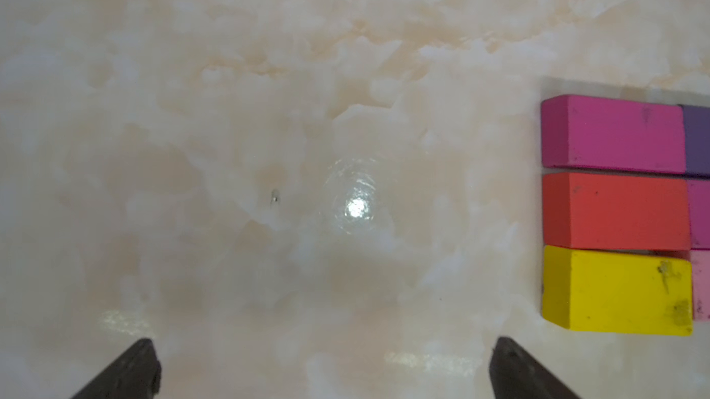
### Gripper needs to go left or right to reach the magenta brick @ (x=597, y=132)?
The answer is right.

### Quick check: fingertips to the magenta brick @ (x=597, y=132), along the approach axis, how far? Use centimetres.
The magenta brick @ (x=597, y=132): 7.2 centimetres.

